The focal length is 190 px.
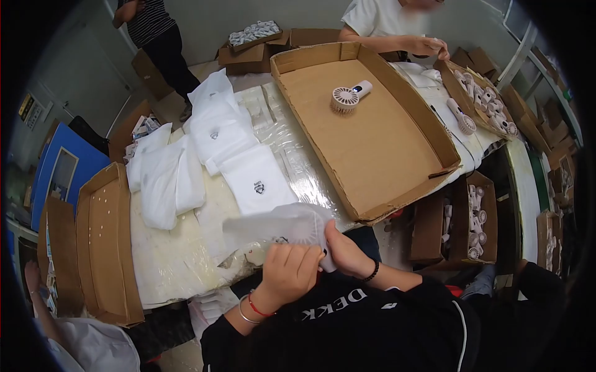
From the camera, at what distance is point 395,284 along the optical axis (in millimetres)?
283

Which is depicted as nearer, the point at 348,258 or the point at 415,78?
the point at 348,258

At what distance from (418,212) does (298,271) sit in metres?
0.894

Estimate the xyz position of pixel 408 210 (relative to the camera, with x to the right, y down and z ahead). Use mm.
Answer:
(720, 99, 1083)

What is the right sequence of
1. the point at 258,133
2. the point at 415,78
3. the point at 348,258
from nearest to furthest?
the point at 348,258, the point at 258,133, the point at 415,78

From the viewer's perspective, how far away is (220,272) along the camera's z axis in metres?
0.336

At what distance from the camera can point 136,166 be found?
0.371 m

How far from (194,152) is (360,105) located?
1.357 feet

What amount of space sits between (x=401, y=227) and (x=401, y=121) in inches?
33.36

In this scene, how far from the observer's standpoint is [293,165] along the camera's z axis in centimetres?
38.7

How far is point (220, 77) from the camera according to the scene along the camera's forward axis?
41.6cm

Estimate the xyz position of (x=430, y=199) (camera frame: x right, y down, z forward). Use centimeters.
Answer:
(66.5, 2.1, 78.5)

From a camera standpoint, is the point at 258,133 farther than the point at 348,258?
Yes

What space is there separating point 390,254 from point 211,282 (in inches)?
40.11

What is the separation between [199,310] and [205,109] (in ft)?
3.158

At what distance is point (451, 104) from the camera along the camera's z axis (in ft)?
1.377

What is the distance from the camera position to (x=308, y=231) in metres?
0.258

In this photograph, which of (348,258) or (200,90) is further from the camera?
(200,90)

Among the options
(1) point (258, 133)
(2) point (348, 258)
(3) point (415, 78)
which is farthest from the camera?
(3) point (415, 78)

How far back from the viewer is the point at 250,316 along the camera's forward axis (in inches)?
10.78

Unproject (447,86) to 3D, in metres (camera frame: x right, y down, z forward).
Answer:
(0.536, -0.386, 0.431)

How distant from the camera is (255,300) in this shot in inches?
10.66

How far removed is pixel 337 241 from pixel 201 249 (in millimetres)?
278
